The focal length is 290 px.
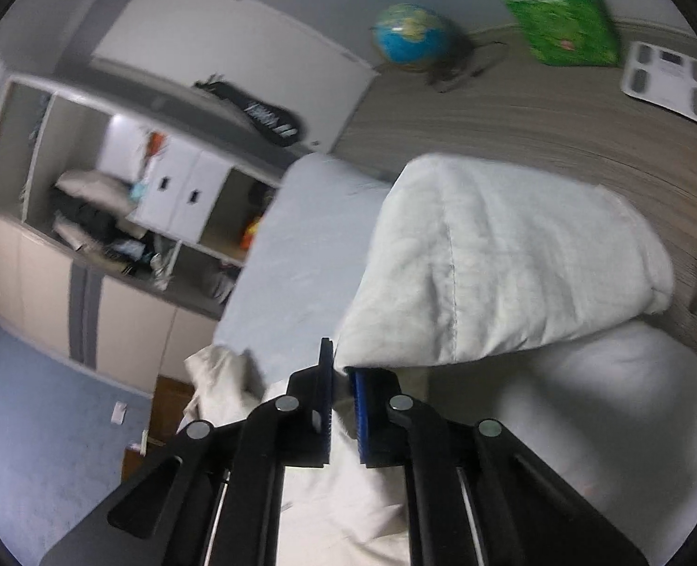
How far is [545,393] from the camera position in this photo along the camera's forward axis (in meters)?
0.132

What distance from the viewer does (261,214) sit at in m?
1.780

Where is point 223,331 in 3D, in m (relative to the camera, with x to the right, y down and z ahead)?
(-0.428, 0.167, 0.915)

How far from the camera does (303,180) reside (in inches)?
27.40

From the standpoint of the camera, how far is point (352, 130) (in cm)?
172.6

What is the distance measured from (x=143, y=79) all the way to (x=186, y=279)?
1460 mm

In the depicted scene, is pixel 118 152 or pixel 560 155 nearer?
pixel 560 155

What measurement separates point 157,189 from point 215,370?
1.258 metres

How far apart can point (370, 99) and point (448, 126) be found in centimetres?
104.9

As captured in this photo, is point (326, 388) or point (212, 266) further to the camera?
point (212, 266)

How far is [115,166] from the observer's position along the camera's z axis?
4.484 feet

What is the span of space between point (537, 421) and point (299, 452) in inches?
5.60

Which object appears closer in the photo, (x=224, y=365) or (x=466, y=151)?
(x=224, y=365)

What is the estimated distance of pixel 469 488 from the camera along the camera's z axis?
0.057m

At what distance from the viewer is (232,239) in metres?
1.778

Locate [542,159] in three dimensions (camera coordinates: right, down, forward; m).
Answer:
(0.496, -0.314, 0.563)

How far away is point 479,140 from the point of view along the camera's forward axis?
2.533 feet

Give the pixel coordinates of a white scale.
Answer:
(667,81)
